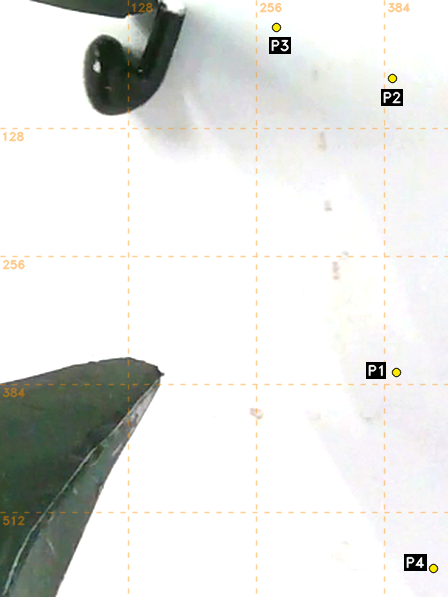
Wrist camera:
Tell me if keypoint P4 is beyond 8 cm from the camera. Yes
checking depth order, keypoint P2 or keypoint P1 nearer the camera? Keypoint P2
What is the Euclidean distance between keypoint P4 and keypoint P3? 14.8 cm
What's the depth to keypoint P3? 13.1 cm
